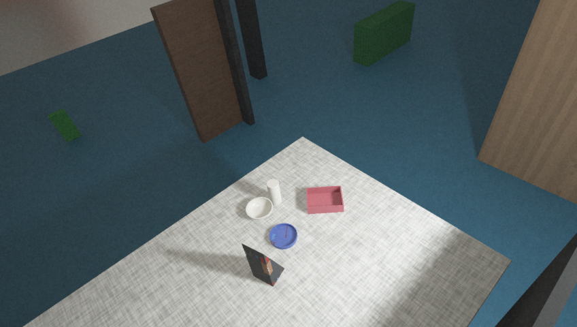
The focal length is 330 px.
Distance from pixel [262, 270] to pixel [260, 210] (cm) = 23.9
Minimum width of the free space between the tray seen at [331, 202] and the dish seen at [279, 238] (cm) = 6.2
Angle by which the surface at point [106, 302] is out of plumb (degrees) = 90
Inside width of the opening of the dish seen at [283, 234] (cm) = 7.4
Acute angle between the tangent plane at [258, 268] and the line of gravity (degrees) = 0
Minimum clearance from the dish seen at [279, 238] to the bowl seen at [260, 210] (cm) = 3.7
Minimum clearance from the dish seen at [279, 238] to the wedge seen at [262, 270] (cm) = 3.9
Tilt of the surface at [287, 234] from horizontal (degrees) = 0
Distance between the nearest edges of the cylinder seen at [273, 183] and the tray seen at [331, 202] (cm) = 7.7
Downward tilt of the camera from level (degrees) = 43
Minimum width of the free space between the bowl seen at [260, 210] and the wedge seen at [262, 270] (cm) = 11.7
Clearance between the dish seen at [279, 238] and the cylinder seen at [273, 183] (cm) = 7.7
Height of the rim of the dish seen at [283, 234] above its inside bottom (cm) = 0.9
